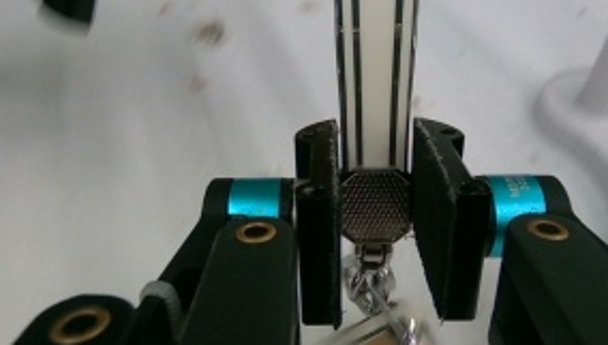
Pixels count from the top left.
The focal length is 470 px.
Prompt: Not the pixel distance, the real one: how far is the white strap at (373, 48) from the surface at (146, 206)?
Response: 18 cm.

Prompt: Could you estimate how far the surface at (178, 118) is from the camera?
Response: 29 cm.

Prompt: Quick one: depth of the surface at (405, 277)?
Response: 21 cm.

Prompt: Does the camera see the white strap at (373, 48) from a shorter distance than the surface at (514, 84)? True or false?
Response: True.

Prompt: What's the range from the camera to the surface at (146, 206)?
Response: 25 cm.

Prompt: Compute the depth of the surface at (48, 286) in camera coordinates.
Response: 22 cm.

